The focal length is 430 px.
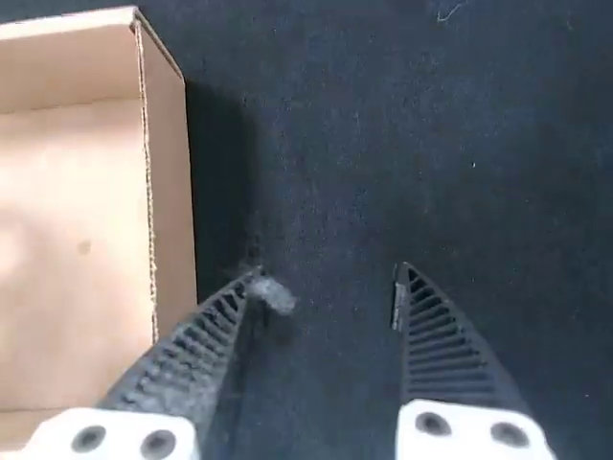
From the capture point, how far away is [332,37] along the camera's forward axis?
0.698 ft

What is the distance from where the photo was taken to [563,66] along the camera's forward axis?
201 mm

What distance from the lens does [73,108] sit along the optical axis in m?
0.225

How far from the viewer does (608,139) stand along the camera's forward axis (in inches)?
7.58

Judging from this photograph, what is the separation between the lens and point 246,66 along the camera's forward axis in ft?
0.709

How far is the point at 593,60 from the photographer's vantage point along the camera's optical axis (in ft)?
0.654

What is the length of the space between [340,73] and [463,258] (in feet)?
0.344

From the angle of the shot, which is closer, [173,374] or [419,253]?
[173,374]

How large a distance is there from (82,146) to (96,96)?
2.6 centimetres

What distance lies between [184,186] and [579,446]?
0.644ft

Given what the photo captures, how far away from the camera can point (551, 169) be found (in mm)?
194

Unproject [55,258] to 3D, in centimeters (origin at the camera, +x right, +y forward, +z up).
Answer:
(-12.1, 21.4, -1.6)

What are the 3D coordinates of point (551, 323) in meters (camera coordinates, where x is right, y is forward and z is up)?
(0.106, 0.184, -0.041)

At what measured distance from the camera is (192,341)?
0.102m

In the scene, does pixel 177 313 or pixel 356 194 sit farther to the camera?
pixel 356 194

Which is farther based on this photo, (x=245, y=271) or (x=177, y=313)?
(x=245, y=271)

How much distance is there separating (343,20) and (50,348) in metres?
0.212
